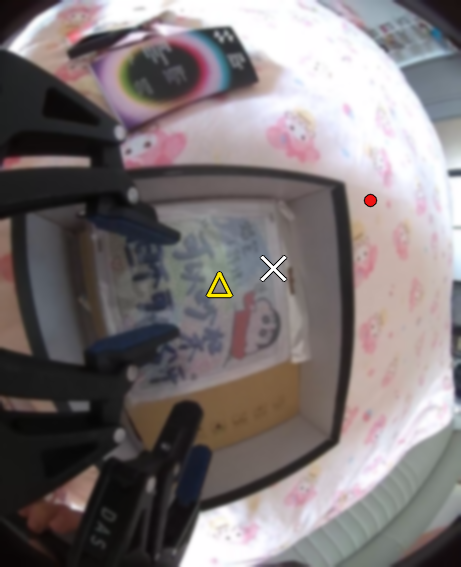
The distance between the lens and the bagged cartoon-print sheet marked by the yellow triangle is 0.187 m.
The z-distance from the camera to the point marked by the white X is 0.207 m.
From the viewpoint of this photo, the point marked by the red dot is 0.293 m away.
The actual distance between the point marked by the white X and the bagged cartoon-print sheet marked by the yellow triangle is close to 0.057 m.
